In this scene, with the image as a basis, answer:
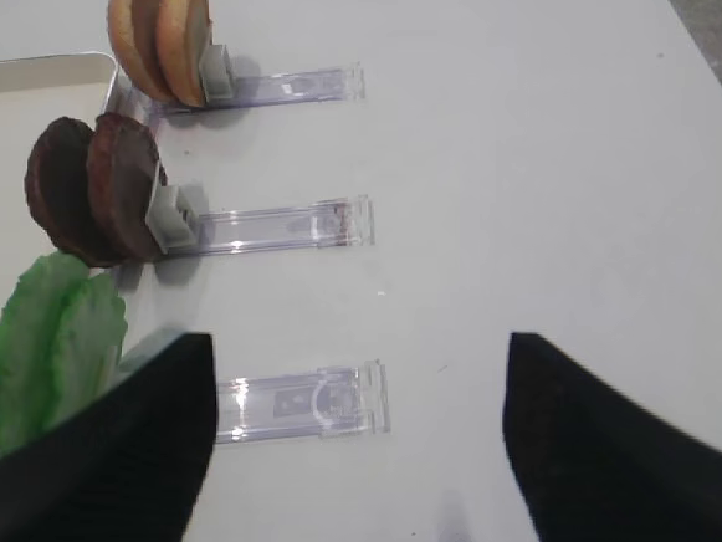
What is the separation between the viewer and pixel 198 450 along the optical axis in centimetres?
11.1

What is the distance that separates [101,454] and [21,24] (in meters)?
0.627

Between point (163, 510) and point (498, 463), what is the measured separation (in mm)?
248

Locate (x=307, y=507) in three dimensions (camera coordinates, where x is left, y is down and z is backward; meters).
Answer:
(0.027, 0.118, -0.309)

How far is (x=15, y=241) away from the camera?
419 millimetres

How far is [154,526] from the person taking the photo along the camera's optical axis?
92 mm

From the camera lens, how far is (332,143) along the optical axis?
0.458 m

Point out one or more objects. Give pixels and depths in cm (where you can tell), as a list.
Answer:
- table (520, 154): 43.6 cm
- lettuce (54, 341): 25.5 cm
- clear holder (302, 405)

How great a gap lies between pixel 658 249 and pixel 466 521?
8.14 inches

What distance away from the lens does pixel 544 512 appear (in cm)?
10.3

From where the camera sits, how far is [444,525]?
300 mm

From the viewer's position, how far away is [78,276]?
292 millimetres

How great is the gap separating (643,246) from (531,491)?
31.6 cm

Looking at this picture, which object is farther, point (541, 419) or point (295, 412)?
point (295, 412)

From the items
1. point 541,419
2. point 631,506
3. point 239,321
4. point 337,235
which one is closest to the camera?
point 631,506

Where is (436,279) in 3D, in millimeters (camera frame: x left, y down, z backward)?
(-48, 5, -381)

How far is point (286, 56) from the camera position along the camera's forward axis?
0.522 meters

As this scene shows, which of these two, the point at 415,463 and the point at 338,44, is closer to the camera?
the point at 415,463
